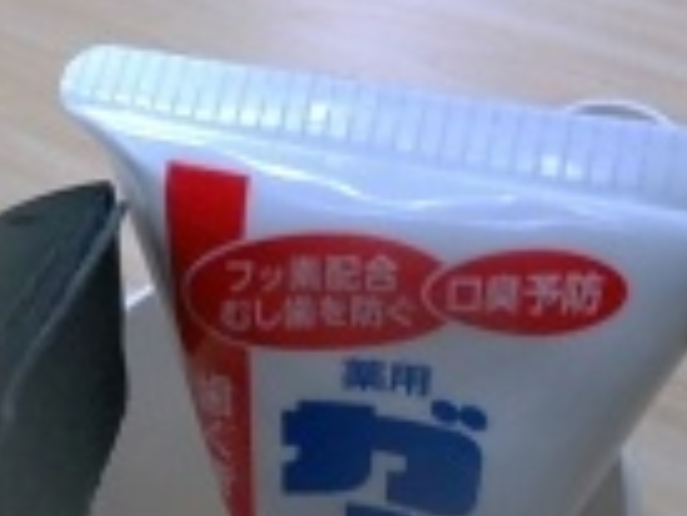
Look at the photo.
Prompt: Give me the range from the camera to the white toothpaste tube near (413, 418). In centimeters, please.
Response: approx. 9.9 cm

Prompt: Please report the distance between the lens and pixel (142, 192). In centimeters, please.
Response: approx. 7.9 cm

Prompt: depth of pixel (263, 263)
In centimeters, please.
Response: approx. 9.4 cm

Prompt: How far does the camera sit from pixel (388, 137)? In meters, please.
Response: approx. 0.089 m

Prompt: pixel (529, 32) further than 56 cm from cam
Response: no

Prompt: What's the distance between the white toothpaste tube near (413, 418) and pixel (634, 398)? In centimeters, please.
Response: approx. 2.0 cm

